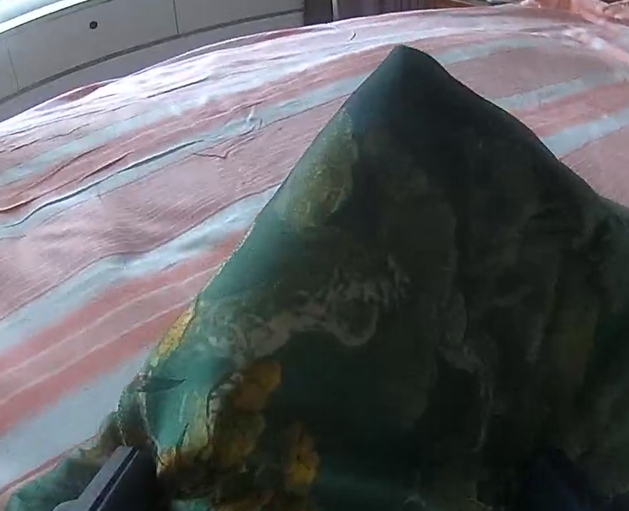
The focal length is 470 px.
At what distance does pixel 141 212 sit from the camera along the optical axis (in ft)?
0.955

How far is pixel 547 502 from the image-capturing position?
3.54 inches

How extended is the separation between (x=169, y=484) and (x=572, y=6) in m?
1.614

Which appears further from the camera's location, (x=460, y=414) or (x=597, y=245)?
(x=597, y=245)

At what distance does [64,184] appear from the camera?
0.327 meters

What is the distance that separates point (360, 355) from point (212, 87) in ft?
1.338

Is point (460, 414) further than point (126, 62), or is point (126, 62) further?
point (126, 62)

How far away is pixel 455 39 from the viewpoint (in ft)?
1.778

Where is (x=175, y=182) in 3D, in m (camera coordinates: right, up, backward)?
(-0.096, 0.052, -0.316)

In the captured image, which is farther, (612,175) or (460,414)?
(612,175)

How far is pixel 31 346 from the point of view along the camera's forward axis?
20.7 centimetres

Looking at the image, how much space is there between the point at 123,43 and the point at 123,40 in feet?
0.038

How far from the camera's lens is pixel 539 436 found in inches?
4.52

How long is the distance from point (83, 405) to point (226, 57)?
19.76 inches

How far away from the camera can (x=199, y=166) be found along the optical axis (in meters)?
0.330

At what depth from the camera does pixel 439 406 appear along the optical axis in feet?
0.358

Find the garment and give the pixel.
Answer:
[443, 292]

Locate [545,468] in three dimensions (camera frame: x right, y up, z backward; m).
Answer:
(0.055, -0.049, -0.094)
